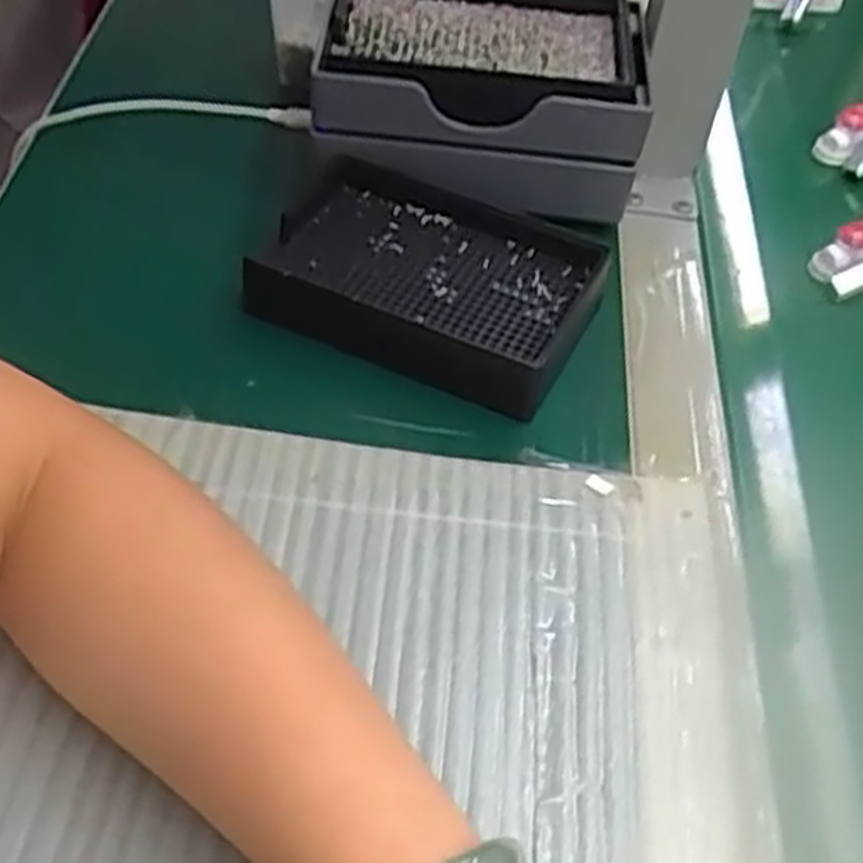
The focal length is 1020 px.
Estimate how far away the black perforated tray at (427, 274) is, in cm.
45.0
